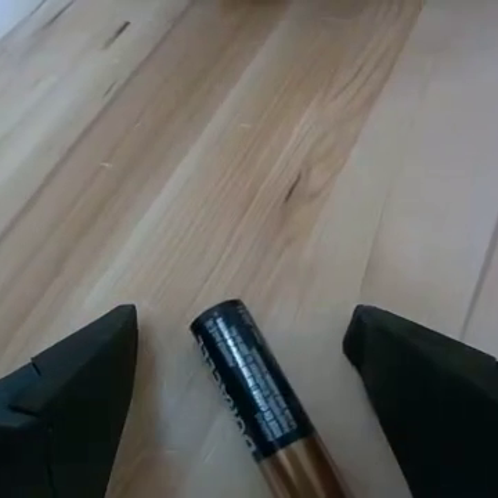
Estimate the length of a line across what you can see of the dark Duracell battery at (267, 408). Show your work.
Real size ~ 1.2 cm
Edge pixels: (238, 425), (294, 394)
Size in the image = sqrt((294 - 238)**2 + (425 - 394)**2) = 64 px
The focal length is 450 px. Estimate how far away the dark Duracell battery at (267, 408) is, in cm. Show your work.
Depth = focal length * real size / size in the image = 450 * 1.2 / 64 = 8.4 cm
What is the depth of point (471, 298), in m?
0.093
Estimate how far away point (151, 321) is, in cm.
9.4
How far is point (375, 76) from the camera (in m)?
0.116
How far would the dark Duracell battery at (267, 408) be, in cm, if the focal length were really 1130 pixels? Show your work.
Depth = focal length * real size / size in the image = 1130 * 1.2 / 64 = 21.2 cm
